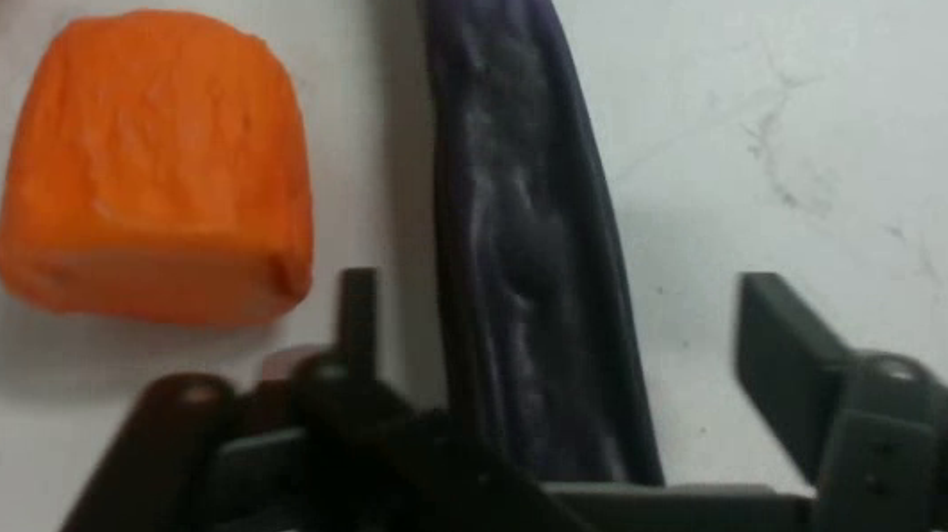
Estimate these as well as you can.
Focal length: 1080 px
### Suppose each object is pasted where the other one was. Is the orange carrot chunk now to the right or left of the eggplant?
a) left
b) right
b

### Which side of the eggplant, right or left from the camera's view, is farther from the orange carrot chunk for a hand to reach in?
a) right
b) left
a

